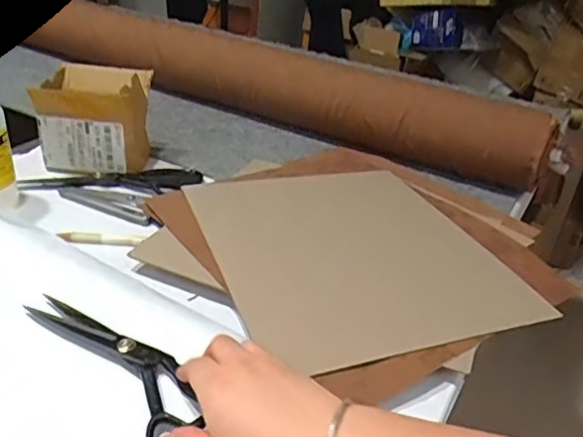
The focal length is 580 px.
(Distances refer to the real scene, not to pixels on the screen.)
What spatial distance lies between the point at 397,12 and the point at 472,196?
4.882ft

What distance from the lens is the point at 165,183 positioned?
0.763 meters

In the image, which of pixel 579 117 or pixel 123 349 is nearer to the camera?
pixel 123 349

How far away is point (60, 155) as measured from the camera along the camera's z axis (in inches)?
30.83

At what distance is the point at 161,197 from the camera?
729 mm

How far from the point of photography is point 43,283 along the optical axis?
0.577 m

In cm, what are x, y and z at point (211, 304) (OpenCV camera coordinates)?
(-8.0, 8.5, 57.5)

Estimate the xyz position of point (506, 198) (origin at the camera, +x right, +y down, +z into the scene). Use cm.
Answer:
(30.6, -2.9, 82.2)

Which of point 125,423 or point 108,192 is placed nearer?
point 125,423

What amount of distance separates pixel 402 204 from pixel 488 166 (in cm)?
24.9

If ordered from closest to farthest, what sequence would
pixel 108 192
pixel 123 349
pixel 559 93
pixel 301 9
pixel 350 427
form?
pixel 350 427 → pixel 123 349 → pixel 108 192 → pixel 559 93 → pixel 301 9

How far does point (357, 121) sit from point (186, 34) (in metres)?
0.358

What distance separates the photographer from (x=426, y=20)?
202.2 cm

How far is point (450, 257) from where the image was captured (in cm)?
64.0

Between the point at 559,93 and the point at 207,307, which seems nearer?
the point at 207,307

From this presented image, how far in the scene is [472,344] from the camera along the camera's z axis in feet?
1.767

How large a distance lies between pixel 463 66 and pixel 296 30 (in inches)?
30.57

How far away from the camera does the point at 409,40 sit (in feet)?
7.088

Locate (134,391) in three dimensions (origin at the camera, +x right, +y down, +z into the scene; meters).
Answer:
(-0.127, 0.140, 0.467)

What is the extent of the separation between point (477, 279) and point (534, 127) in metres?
0.257

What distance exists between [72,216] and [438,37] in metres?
1.656

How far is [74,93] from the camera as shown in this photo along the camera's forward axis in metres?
0.753

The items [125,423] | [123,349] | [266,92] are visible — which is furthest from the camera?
[266,92]
